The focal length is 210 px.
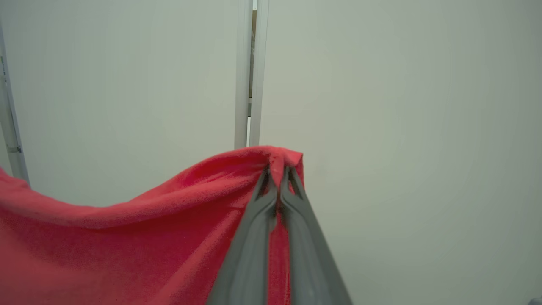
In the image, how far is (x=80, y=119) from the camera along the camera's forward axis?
2.453ft

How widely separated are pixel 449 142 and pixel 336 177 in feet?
1.045

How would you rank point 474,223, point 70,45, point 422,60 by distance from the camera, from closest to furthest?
1. point 422,60
2. point 474,223
3. point 70,45

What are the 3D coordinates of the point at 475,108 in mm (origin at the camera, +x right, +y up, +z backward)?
(544, 112, -535)

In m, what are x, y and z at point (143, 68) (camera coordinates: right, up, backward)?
(-0.414, 0.268, -0.669)

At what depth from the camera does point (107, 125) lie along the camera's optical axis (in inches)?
28.92

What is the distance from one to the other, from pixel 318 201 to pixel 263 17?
0.563 meters

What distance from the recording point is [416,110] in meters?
0.560

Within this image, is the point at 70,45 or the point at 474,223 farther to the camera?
the point at 70,45

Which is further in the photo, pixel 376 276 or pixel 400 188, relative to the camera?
pixel 376 276

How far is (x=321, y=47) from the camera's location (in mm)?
565

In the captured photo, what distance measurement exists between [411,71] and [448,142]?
0.221 meters

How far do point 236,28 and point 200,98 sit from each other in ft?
0.765

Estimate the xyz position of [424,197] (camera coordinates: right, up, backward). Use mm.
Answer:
(452, -137, -604)

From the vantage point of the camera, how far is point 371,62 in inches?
21.74

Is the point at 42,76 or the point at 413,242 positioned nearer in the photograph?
the point at 413,242

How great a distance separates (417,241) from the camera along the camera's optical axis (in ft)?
2.084

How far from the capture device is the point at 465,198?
23.14 inches

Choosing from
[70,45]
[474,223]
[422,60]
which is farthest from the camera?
[70,45]

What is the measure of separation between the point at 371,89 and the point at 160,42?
64.8 cm

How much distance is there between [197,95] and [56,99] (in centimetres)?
57.4

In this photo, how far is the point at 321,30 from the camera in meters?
0.556

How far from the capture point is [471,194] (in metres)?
0.582
